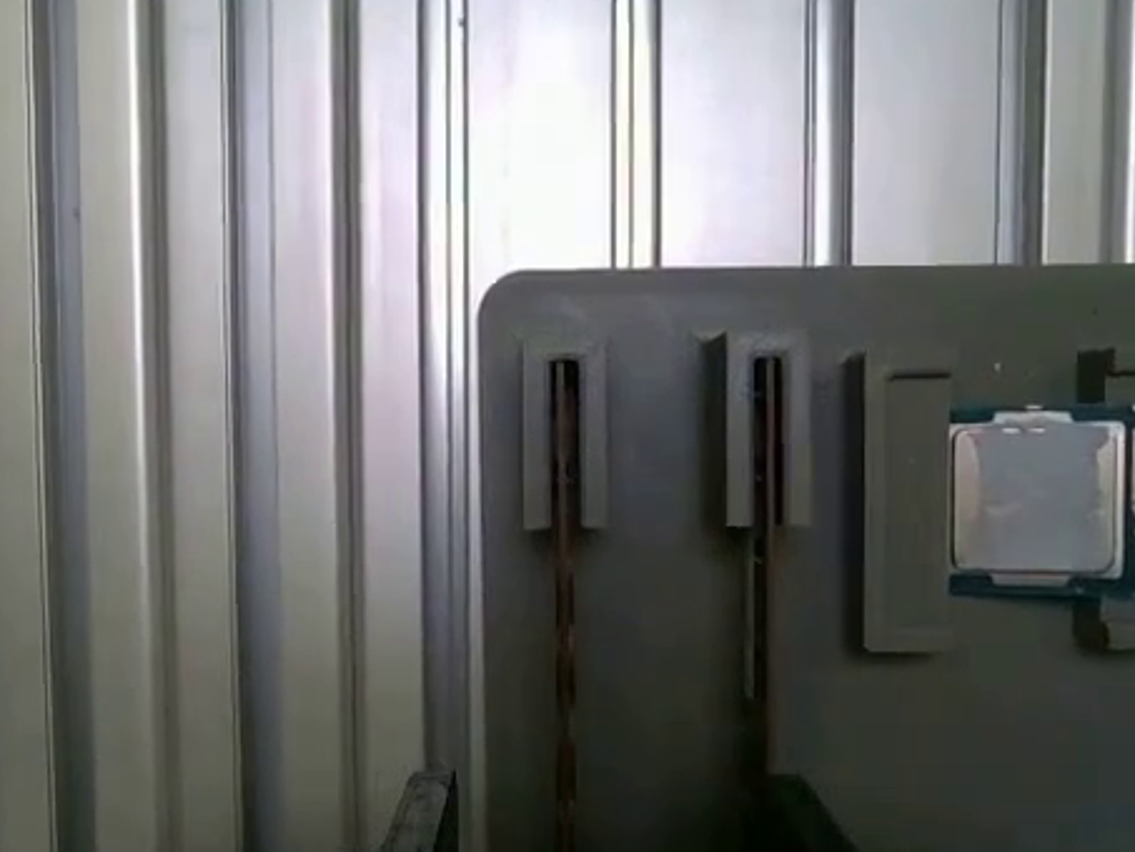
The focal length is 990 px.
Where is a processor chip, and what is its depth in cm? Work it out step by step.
Position in the image: (1041, 477)
Edge pixels: (1044, 409), (1044, 595)
Size in pixels = 595 - 409 = 186 px
Physical size ≈ 3.6 cm
Depth = focal length × physical size / size in pixels = 990 × 3.6 / 186 = 19.2 cm
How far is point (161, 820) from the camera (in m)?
0.206
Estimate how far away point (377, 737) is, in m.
0.205
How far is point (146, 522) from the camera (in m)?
0.203
